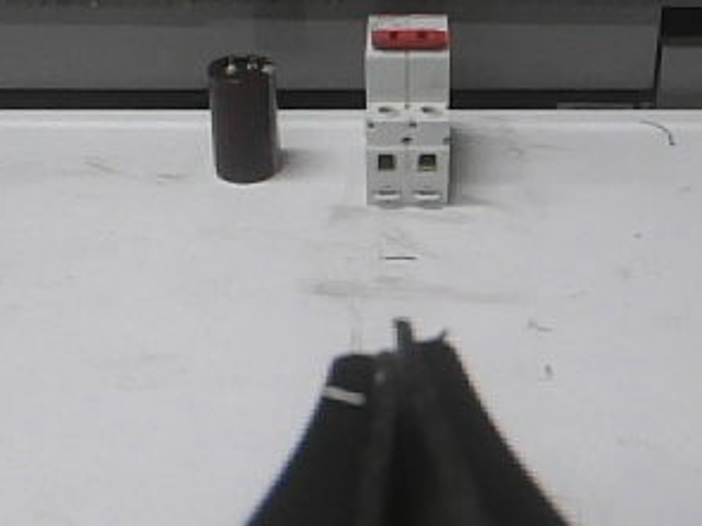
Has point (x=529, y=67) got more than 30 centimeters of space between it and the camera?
yes

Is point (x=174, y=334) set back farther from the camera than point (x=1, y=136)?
no

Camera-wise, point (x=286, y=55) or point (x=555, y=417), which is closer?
point (x=555, y=417)

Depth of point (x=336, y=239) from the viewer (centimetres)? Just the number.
48.3

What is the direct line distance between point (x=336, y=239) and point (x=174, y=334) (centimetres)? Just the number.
8.4

